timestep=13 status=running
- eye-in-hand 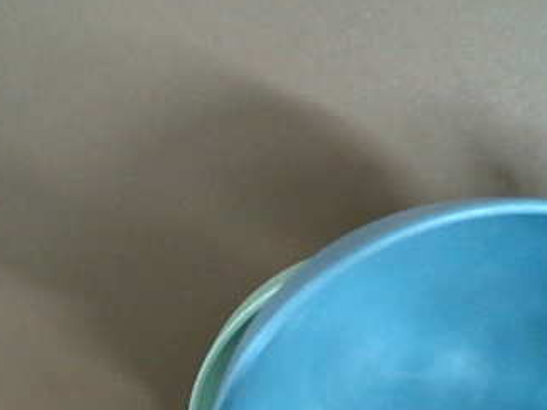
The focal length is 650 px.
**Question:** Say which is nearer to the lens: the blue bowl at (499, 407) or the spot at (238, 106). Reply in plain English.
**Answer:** I'd say the blue bowl at (499, 407).

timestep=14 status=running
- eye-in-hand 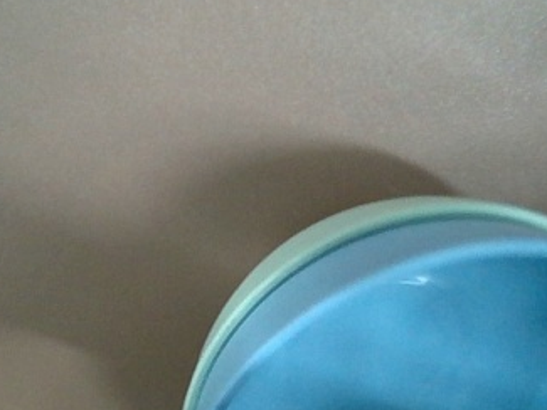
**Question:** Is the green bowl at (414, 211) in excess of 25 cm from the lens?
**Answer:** No.

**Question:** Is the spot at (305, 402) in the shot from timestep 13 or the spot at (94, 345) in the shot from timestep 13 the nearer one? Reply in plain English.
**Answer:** It looks like the spot at (305, 402) in the shot from timestep 13 is nearer.

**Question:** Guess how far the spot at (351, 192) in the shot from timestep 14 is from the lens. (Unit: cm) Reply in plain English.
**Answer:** 20.9 cm, roughly.

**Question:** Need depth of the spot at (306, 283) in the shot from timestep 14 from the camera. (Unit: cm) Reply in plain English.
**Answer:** Around 15.1 cm.

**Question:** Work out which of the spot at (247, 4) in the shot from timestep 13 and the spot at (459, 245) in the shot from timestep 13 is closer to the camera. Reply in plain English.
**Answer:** The spot at (459, 245) in the shot from timestep 13, by the look of it.

